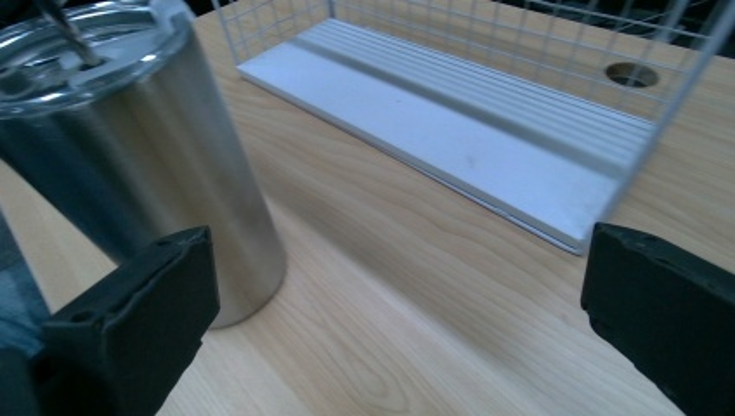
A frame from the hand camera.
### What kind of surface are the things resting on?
They are on a light surface with a wood-grain pattern.

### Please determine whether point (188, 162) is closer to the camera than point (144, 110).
no

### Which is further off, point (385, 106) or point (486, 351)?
point (385, 106)

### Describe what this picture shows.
Between two dark gripper fingers, a metallic tumbler with a clear lid stands near a white wire rack with a flat base.

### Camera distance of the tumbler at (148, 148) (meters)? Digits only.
0.141

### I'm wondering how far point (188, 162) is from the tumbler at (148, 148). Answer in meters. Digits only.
0.018

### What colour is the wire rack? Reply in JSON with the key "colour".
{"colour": "white"}

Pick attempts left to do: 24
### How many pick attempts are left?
24 pick attempts

